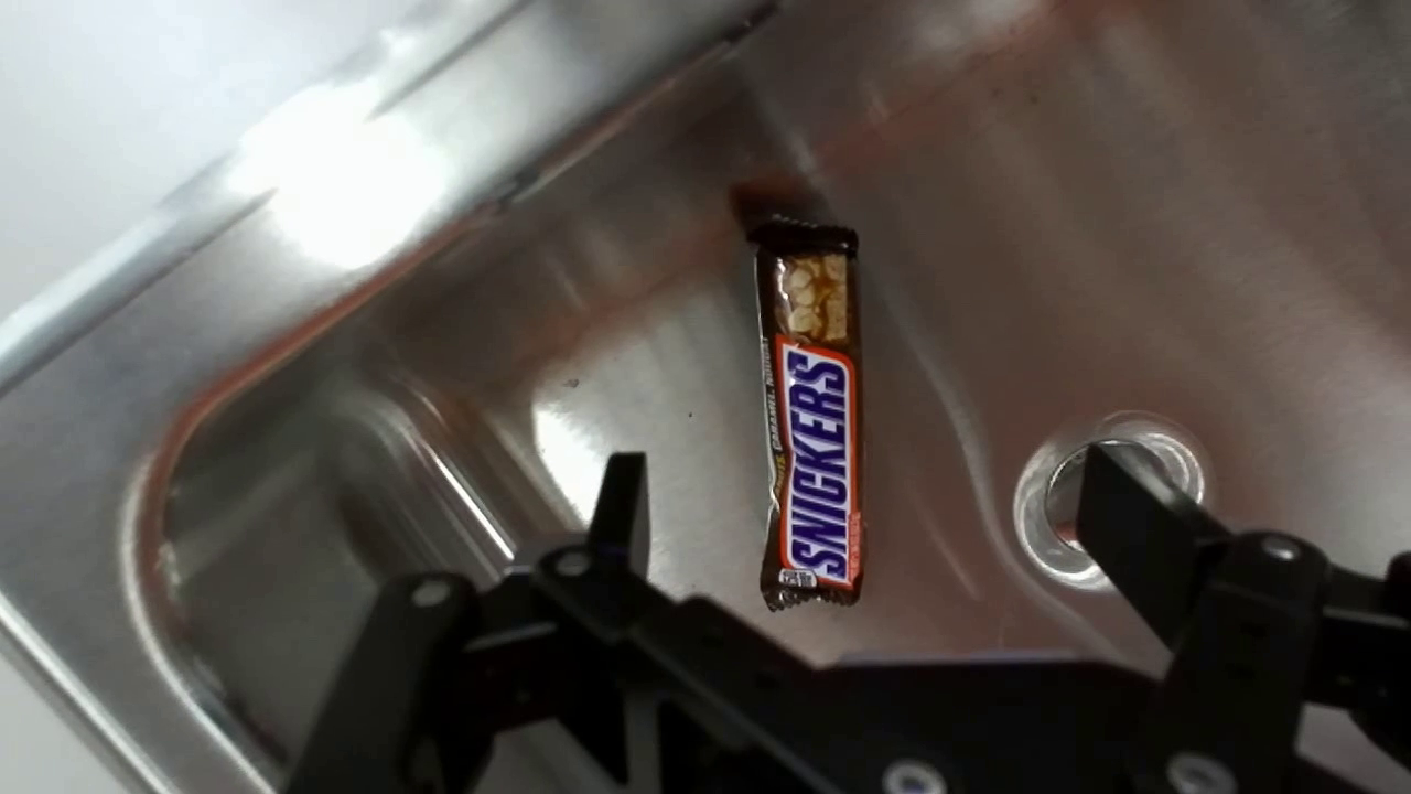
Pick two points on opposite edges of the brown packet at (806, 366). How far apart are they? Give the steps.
Real size ≈ 12.2 cm
Edge pixels: (802, 223), (815, 598)
Size in pixels = √((815 − 802)² + (598 − 223)²) = 375 px
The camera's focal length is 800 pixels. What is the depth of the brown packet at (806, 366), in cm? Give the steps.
Distance from the camera = focal length × real size / size in pixels = 800 × 12.2 / 375 = 26.0 cm
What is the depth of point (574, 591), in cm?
10.7
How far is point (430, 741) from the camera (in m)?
0.086
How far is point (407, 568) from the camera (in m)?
0.251
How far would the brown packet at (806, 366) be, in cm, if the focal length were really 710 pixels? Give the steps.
Distance from the camera = focal length × real size / size in pixels = 710 × 12.2 / 375 = 23.1 cm
